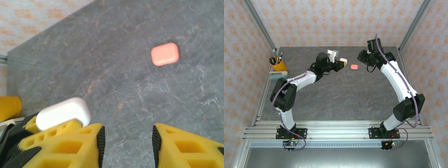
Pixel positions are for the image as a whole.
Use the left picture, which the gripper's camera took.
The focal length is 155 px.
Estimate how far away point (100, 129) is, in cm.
8.0
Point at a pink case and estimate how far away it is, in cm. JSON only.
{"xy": [165, 53], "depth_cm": 34.0}
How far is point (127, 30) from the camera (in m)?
0.417
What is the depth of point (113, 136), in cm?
38.9
